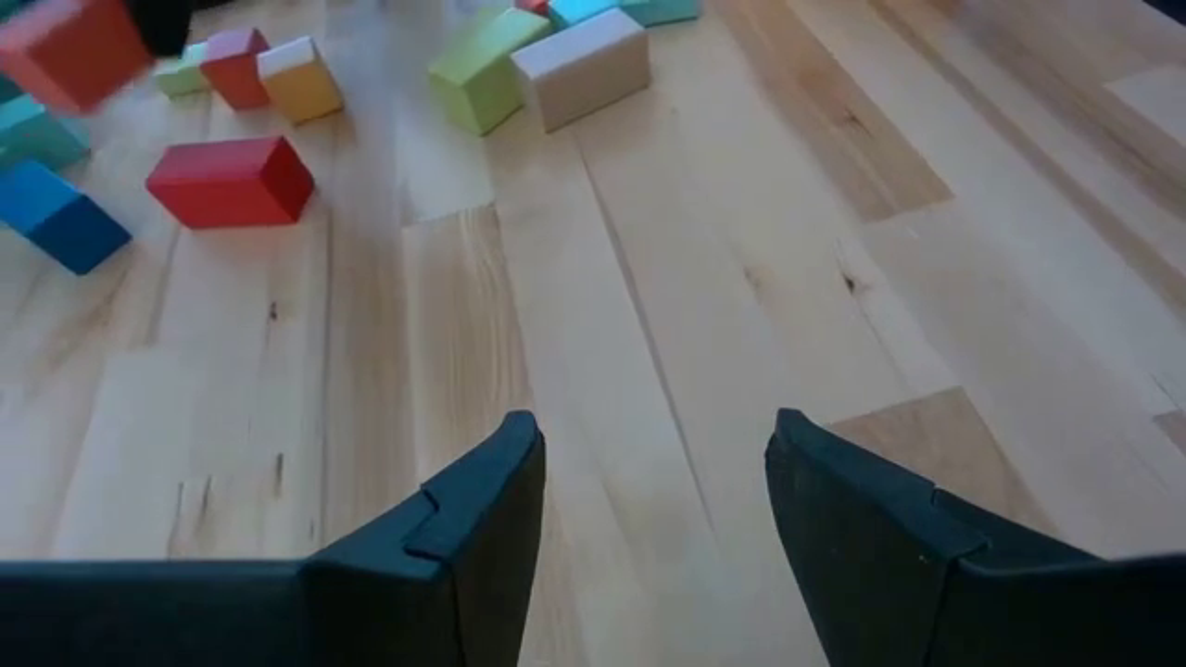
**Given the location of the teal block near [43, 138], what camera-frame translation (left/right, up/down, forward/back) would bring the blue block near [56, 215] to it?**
left 2.5in; up 2.2in; forward 2.4in

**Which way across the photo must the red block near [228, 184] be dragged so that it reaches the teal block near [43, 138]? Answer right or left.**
left

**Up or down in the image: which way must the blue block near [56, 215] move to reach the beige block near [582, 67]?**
up

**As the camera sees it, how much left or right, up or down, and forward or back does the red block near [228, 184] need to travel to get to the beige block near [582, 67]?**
right 6.3in; up 2.2in; forward 0.4in

